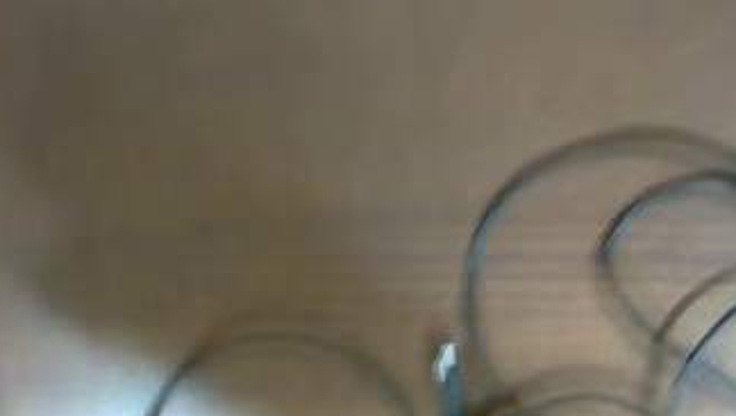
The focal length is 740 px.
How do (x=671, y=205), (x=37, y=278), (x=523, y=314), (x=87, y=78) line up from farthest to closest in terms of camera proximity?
1. (x=37, y=278)
2. (x=87, y=78)
3. (x=523, y=314)
4. (x=671, y=205)

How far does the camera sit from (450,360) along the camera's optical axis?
0.38m

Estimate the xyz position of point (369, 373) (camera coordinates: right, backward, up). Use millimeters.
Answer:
(1, -400, -91)

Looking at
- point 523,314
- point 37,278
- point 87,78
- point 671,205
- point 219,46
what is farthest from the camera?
point 37,278

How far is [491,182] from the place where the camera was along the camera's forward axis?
0.36 metres

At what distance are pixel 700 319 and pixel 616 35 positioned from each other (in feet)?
0.45

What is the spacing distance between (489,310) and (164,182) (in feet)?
0.64

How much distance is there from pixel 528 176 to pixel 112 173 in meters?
0.24

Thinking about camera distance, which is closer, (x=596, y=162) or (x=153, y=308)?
(x=596, y=162)

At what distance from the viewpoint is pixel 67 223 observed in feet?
1.50

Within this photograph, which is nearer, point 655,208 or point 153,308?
point 655,208

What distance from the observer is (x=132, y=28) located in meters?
0.42

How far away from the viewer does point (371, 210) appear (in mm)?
385

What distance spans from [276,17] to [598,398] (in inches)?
9.94

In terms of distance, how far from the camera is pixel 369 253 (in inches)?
15.33

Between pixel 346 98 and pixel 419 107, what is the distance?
0.04 m

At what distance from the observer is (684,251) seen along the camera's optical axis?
33.0 cm

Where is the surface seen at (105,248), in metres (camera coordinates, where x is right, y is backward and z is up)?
(-0.153, -0.451, -0.025)

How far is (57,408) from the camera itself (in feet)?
1.59

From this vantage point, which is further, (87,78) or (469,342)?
(87,78)

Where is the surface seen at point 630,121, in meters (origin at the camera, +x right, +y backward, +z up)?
(0.120, -0.331, 0.040)

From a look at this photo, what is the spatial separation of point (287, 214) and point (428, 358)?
0.11 metres

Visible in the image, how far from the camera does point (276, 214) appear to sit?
0.41 meters
